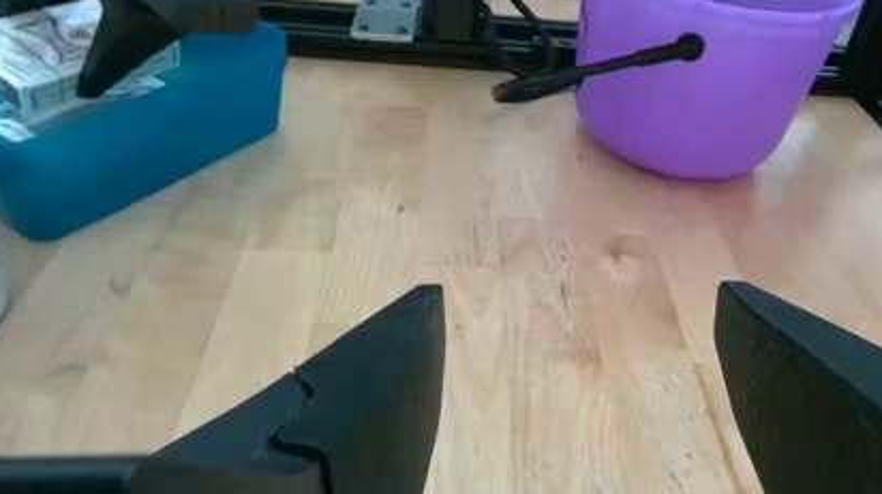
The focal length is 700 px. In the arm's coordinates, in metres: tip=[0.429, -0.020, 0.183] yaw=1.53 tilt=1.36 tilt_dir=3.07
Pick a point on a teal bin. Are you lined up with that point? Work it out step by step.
Teal bin: at (133, 144)
Spot straight below the gripper: below the picture
Error right in the picture ≈ -0.204 m
Error up in the picture ≈ 0.246 m
Picture right, in the arm's axes = (cos(yaw), sin(yaw)) = (cos(1.53), sin(1.53)) = (0.041, 0.999)
Picture up, in the arm's axes = (-sin(yaw), cos(yaw)) = (-0.999, 0.041)
Move = error right × picture right + error up × picture up = -0.204 × (0.041, 0.999) + 0.246 × (-0.999, 0.041) = (-0.254, -0.194) m
New position = tip + move = (0.429, -0.020) + (-0.254, -0.194) = (0.175, -0.214) m
Distance to move = √((-0.254)² + (-0.194)²) = 0.320 m
Lined up (within 0.02 m)? 0.320 ≥ 0.02, so no
